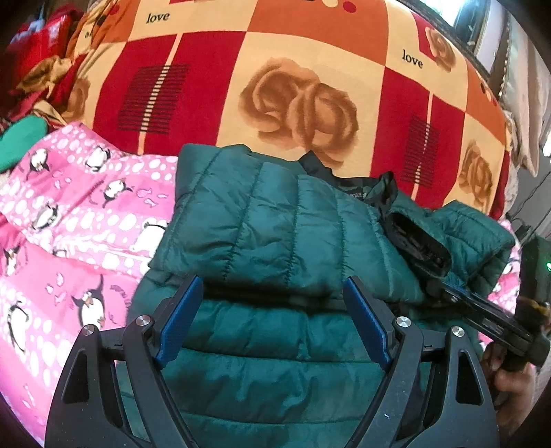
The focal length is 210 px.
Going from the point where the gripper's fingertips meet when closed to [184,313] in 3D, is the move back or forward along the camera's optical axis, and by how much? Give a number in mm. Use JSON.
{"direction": "back", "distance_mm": 45}

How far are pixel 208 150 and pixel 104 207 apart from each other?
14.4cm

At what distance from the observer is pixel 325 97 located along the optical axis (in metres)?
0.30

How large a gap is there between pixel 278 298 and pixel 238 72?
1.105 feet

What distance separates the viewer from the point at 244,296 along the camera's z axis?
0.495ft

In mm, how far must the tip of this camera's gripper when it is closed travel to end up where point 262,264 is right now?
26

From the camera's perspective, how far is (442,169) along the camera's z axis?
352 millimetres

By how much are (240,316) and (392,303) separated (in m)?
0.15

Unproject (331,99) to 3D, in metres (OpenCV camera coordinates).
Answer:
(0.097, -0.211, 0.299)

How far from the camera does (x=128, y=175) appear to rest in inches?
9.41

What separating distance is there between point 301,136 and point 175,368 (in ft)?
1.09

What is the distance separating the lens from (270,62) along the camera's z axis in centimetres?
27.4

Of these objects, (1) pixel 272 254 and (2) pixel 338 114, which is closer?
(1) pixel 272 254

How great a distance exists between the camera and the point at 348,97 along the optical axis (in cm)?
29.8

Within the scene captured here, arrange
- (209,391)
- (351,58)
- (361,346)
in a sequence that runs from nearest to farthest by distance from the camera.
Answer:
(209,391) → (361,346) → (351,58)

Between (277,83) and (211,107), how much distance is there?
0.11 metres

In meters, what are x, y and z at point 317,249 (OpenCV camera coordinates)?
(0.037, 0.020, 0.175)

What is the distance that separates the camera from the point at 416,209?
32.8 cm

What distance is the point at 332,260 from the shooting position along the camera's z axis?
0.565 feet

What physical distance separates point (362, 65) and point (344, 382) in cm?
44.8

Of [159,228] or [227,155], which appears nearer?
[159,228]

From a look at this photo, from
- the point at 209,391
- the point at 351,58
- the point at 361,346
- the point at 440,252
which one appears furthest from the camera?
the point at 351,58

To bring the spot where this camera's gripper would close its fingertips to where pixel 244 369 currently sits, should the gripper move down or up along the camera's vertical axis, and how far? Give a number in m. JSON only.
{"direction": "down", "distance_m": 0.058}

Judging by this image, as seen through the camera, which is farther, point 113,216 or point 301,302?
point 113,216

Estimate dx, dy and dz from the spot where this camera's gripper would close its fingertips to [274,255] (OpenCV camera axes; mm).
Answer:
(1, -12, 31)

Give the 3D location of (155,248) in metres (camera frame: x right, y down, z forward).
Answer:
(-0.112, 0.021, 0.179)

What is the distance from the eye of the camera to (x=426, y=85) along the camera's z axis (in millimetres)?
284
